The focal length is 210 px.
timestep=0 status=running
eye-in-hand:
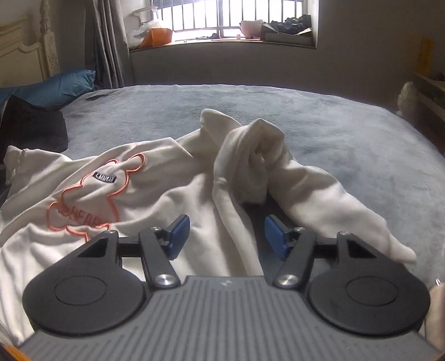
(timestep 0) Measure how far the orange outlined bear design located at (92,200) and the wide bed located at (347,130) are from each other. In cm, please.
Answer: 46.2
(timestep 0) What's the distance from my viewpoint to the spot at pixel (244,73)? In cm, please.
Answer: 123.3
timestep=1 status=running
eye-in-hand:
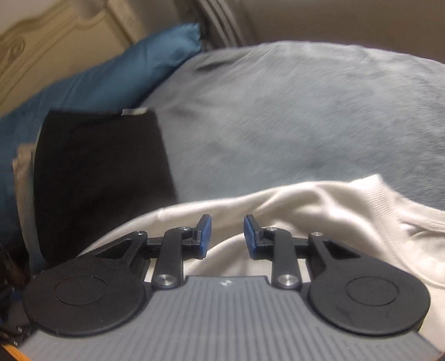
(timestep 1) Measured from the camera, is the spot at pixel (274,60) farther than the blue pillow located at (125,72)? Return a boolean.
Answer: False
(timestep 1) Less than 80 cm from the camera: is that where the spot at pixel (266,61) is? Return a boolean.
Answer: True
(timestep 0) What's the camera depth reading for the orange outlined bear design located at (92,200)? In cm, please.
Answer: 21.7
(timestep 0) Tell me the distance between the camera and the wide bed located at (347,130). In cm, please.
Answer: 36.8
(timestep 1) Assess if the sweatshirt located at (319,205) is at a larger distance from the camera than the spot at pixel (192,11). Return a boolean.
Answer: False
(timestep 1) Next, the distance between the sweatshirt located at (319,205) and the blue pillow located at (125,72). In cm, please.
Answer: 68.9
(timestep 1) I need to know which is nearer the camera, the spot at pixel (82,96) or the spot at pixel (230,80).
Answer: spot at pixel (230,80)
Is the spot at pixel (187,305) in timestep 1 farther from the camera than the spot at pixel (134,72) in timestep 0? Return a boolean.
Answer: False
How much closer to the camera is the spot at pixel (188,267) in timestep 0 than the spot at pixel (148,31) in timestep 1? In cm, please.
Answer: 85.7
